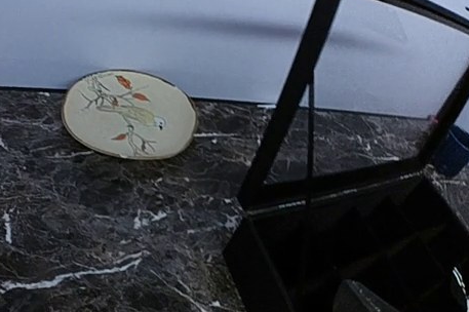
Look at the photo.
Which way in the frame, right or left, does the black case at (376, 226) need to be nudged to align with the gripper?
Left
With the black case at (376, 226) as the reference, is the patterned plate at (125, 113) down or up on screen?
Up
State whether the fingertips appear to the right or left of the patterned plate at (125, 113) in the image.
Right
